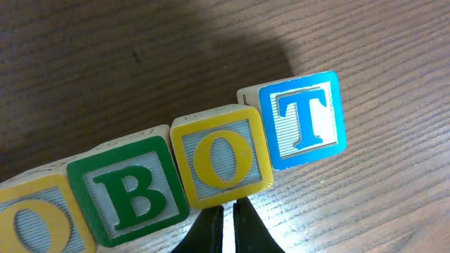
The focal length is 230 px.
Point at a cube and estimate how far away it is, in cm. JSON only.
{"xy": [124, 179], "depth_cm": 7.0}
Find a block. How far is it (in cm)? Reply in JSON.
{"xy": [219, 145], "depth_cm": 7.5}
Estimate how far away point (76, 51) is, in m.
0.090
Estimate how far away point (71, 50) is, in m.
0.089
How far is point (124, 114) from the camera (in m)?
0.096
